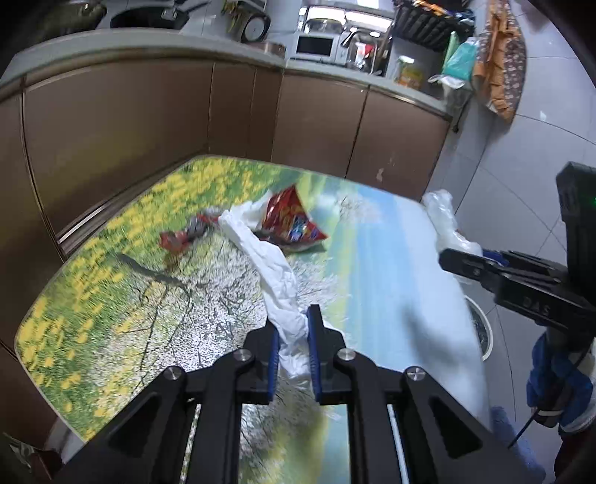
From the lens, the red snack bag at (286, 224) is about 0.282 meters away.
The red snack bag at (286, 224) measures 0.056 meters across.
